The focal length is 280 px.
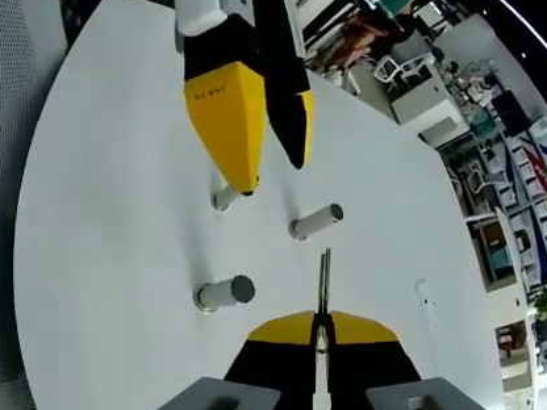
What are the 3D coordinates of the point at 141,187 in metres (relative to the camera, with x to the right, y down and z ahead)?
(-0.118, -0.014, 0.228)

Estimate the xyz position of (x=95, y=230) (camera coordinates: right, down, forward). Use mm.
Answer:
(-143, 22, 189)

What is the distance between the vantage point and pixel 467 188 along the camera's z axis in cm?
366.3

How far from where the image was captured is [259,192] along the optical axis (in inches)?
12.29

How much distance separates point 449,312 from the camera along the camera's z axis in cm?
50.2

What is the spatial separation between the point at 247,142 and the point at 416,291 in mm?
474

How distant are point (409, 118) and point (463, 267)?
2.814 m

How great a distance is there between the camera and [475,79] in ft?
10.964

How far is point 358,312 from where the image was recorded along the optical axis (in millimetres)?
332

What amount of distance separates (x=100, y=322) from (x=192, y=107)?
0.578 feet

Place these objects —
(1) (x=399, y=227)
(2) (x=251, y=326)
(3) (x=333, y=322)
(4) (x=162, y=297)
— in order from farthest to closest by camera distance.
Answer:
1. (1) (x=399, y=227)
2. (2) (x=251, y=326)
3. (4) (x=162, y=297)
4. (3) (x=333, y=322)

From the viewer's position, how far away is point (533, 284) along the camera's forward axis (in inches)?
118.76

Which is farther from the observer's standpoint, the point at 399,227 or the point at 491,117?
the point at 491,117

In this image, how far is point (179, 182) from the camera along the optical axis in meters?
0.255

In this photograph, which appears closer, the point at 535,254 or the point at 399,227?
the point at 399,227

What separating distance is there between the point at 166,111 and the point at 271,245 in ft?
0.601

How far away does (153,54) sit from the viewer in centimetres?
28.4
